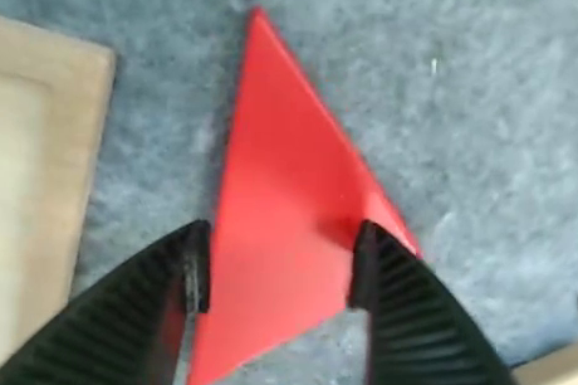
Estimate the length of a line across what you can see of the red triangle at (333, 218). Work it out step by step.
Physical size: about 4.5 cm
Opposite edges: (217, 199), (407, 230)
Size in pixels = sqrt((407 - 217)^2 + (230 - 199)^2) = 193 px
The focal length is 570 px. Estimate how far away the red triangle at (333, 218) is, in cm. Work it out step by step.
Distance from the camera = focal length * physical size / size in pixels = 570 * 4.5 / 193 = 13.3 cm
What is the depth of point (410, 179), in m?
0.132
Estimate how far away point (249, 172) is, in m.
0.124
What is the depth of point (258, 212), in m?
0.127
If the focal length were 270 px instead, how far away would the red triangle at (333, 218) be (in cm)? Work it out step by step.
Distance from the camera = focal length * physical size / size in pixels = 270 * 4.5 / 193 = 6.3 cm
